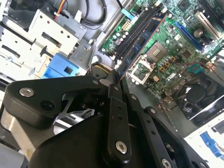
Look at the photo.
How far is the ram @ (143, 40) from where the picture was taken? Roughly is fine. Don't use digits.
Fourteen centimetres

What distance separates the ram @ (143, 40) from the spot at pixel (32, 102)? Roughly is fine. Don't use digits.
Twelve centimetres

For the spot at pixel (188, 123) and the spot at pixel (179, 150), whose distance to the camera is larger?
The spot at pixel (188, 123)

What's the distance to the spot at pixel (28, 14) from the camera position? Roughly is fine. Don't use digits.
Twenty centimetres

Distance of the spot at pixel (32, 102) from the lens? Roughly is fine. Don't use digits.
Seven centimetres

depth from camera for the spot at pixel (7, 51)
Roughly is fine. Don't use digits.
Twenty centimetres

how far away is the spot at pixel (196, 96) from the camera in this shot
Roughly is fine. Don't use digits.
Thirty centimetres

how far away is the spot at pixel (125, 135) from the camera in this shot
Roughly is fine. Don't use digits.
Seven centimetres

